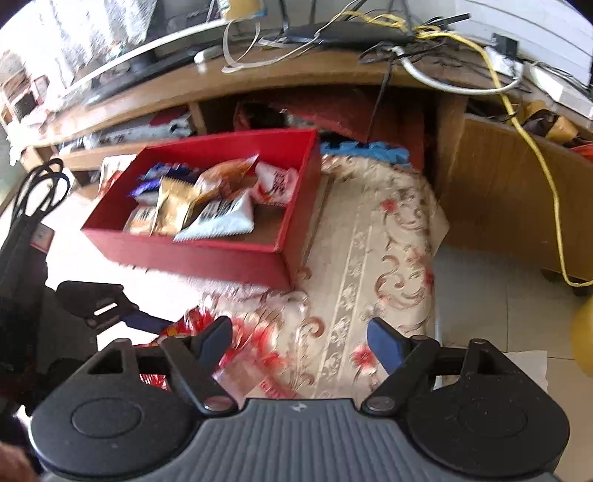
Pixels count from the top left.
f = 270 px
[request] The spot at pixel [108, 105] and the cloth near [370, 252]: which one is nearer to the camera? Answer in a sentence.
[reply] Looking at the spot at pixel [108, 105] and the cloth near [370, 252], what sits nearer the lens is the cloth near [370, 252].
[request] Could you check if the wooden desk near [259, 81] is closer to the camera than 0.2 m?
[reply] No.
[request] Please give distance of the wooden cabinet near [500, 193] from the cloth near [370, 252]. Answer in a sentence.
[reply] The direct distance between the wooden cabinet near [500, 193] and the cloth near [370, 252] works out to 22.2 cm.
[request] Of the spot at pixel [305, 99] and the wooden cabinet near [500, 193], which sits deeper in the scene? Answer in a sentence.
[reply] Of the spot at pixel [305, 99] and the wooden cabinet near [500, 193], the more remote from the camera is the spot at pixel [305, 99].
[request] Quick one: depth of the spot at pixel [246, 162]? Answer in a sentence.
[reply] The camera is separated from the spot at pixel [246, 162] by 34.8 cm.
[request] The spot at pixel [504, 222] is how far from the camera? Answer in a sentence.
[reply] The camera is separated from the spot at pixel [504, 222] by 33.4 cm.
